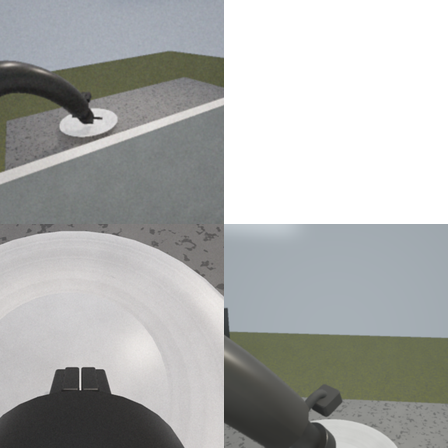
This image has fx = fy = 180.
The camera is separated from the plate at pixel (x=73, y=319) by 0.14 m.
Comparing point (x=180, y=387) with point (x=93, y=235), the nearer to the camera is point (x=180, y=387).
The camera's distance to point (x=170, y=323) comes out to 0.15 m.
Of point (x=23, y=273) and point (x=195, y=226), the one farther from the camera is point (x=195, y=226).
The plate at pixel (x=73, y=319) and point (x=168, y=227) are 0.15 m apart.
